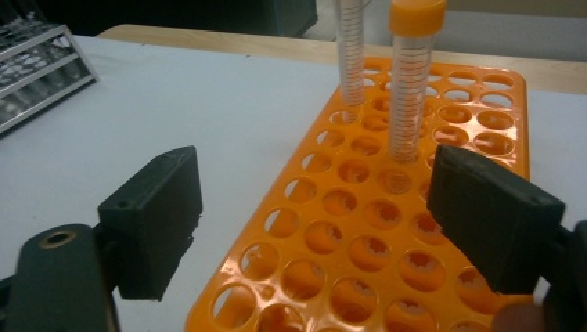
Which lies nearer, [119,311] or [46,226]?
[119,311]

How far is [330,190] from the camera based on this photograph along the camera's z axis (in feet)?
0.533

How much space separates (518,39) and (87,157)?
2.095 meters

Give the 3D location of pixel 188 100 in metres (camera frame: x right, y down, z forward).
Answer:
(-0.117, -0.074, 0.338)

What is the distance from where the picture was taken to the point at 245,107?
0.314m

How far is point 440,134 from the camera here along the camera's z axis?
183 millimetres

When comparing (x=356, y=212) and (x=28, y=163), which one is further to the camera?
(x=28, y=163)

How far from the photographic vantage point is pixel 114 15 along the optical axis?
40.87 inches

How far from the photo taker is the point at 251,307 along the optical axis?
0.126 m

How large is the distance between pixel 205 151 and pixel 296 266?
0.557 ft

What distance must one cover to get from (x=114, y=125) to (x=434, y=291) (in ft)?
1.093

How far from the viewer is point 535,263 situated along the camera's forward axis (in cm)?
6.8

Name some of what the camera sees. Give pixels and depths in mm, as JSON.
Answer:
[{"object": "metal rack", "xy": [33, 71], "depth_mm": 340}]

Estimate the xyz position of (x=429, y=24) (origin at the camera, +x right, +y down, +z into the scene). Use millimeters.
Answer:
(55, -57, 119)

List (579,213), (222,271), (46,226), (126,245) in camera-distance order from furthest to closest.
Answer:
(46,226) > (579,213) > (222,271) > (126,245)

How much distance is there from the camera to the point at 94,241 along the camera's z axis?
64 millimetres

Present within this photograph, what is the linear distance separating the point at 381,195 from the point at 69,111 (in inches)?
14.85

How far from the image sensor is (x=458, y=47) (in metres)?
1.668
